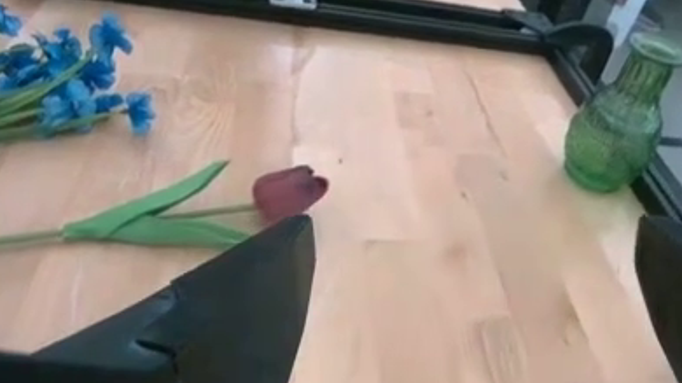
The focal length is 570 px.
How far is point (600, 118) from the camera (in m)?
0.466
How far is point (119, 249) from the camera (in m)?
0.336
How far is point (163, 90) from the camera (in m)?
0.468
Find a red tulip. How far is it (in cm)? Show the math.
Pixel: (291, 189)
Edge pixels: (254, 204), (325, 179)
Size in pixels = sqrt((325 - 254)^2 + (204 - 179)^2) = 75 px
True size ≈ 4.8 cm
Depth = focal length * true size / size in pixels = 570 * 4.8 / 75 = 36.5 cm
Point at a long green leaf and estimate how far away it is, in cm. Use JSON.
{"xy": [97, 228], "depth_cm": 33.6}
